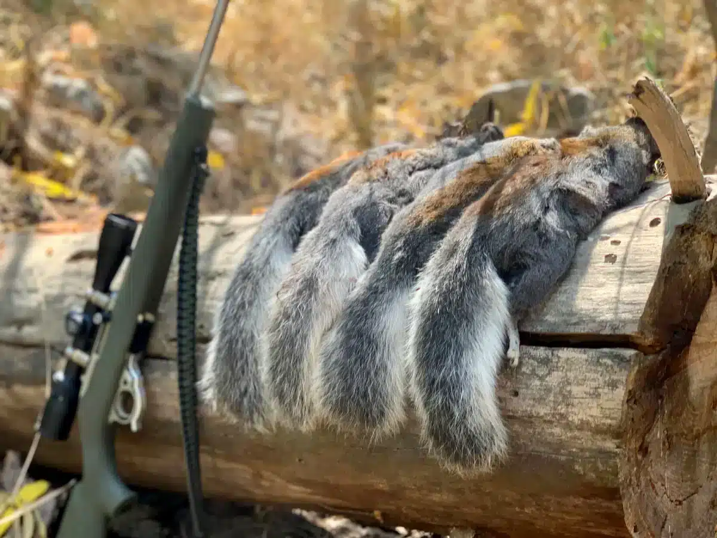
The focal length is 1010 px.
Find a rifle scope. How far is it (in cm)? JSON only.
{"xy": [86, 327], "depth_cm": 121.1}
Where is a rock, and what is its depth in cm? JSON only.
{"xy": [516, 104], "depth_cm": 196.6}
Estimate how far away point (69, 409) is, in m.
1.223
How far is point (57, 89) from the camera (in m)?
2.546
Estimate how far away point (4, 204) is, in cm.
192.6
